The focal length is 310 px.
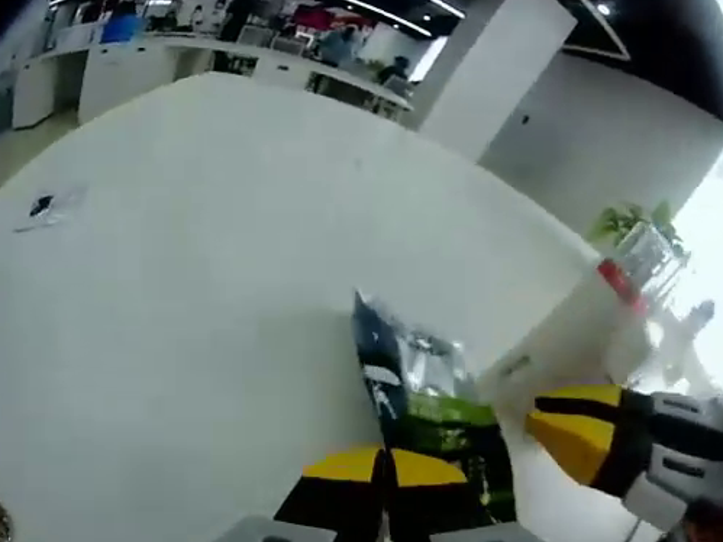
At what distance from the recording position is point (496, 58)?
6.248 feet

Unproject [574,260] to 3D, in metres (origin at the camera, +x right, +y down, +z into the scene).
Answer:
(0.608, -0.049, 0.730)

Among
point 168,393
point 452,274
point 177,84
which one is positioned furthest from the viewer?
point 177,84

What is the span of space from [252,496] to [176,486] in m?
0.035

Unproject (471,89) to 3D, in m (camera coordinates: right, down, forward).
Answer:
(0.864, -1.550, 2.114)

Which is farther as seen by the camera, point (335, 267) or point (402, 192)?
point (402, 192)

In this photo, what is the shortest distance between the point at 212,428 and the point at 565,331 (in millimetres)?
207

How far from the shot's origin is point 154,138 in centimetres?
29.1

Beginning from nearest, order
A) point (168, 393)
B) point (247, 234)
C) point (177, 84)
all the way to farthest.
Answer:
1. point (168, 393)
2. point (247, 234)
3. point (177, 84)

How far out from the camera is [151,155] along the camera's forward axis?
26.0cm

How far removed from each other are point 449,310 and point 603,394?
158 millimetres

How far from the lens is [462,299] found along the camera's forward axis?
28.6 centimetres

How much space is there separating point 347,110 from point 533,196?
2355 millimetres

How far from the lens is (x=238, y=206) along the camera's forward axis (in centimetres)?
25.0

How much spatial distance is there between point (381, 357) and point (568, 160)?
2.908m

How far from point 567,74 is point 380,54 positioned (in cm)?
285.1

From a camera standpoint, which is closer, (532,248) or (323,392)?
(323,392)

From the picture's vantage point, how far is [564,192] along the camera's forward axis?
2.180 m

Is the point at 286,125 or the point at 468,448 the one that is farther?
the point at 286,125

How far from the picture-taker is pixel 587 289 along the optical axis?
152 mm

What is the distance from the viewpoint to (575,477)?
0.089 metres

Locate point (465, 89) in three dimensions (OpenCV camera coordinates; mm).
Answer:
(814, -1541, 2117)

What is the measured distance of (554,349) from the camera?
165 millimetres
